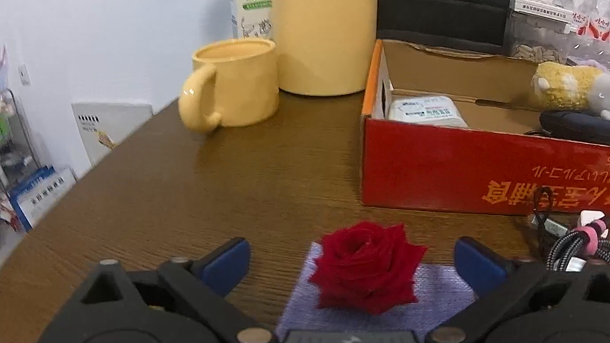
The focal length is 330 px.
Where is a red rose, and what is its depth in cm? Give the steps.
Location: (368, 263)
Opposite edges: (316, 260), (414, 272)
Size in the image = √((414 − 316)² + (272 − 260)²) = 99 px
Real size ≈ 4.9 cm
Distance from the camera = focal length × real size / size in the image = 330 × 4.9 / 99 = 16.3 cm
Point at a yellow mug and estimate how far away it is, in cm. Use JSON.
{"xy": [232, 85], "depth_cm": 31.6}
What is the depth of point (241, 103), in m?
0.330
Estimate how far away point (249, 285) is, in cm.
17.7
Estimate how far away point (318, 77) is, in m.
0.395
